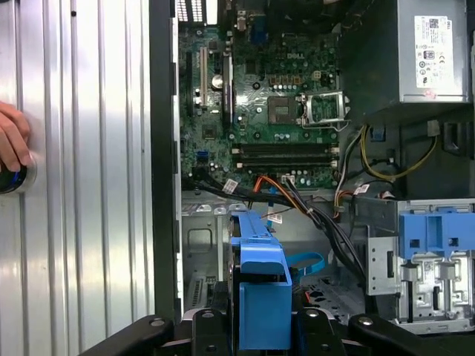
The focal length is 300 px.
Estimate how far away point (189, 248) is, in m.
0.45
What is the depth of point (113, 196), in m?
0.45
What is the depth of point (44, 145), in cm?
43.8
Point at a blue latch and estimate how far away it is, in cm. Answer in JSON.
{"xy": [442, 231], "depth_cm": 30.0}
